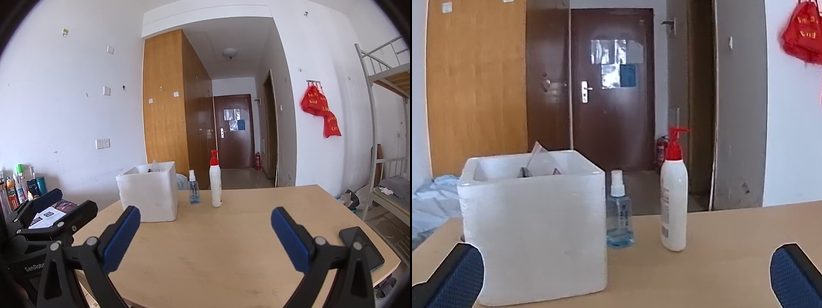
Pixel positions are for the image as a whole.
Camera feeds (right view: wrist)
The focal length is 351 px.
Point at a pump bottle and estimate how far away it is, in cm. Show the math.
Location: (674, 193)
Endpoints: (674, 127), (674, 251)
Apparent size = 251 - 127 = 124 px
Real size ≈ 20.0 cm
Depth = focal length × real size / apparent size = 351 × 20.0 / 124 = 56.6 cm
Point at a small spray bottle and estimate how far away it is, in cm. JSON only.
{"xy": [620, 211], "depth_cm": 56.3}
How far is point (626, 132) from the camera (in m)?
4.326
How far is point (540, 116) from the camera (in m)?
2.184
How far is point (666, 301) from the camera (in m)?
0.408
